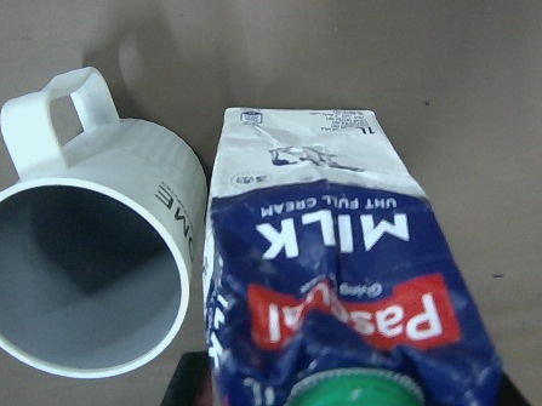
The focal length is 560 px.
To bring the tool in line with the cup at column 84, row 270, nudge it left.
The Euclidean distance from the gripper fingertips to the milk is 0.038 m.
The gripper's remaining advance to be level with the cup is 0.098 m.
